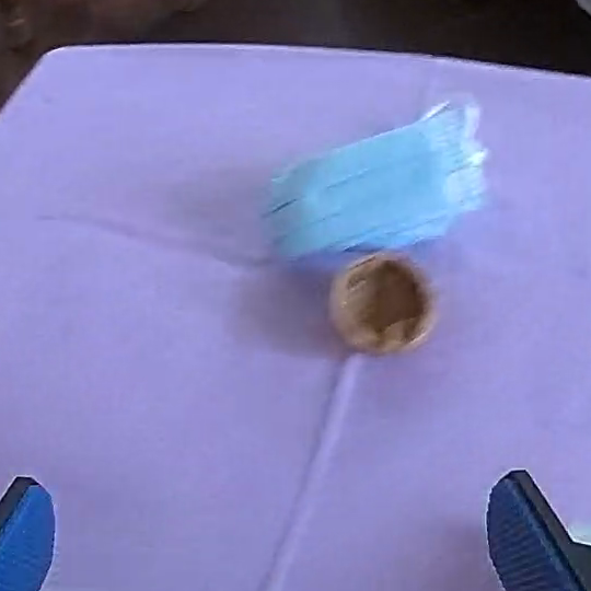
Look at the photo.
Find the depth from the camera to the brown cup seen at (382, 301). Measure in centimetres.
Approximately 21 centimetres
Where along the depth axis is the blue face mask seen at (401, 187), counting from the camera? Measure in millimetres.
Approximately 208 millimetres
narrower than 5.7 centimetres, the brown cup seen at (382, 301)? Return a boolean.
True
